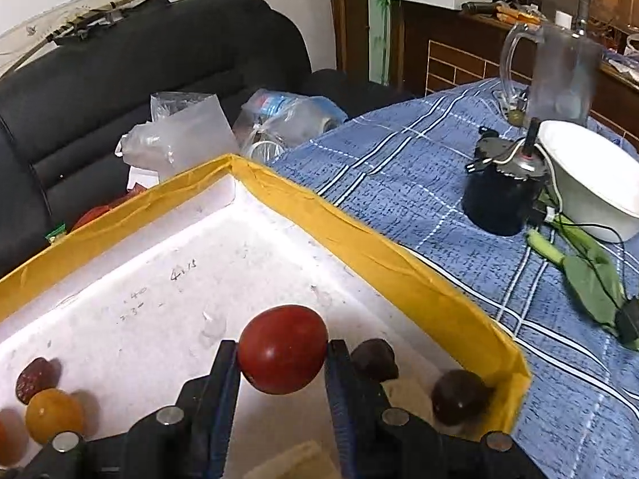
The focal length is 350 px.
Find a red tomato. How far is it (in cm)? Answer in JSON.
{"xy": [282, 349], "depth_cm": 10.6}
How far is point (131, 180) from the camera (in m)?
0.74
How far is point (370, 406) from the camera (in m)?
0.08
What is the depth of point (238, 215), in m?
0.24
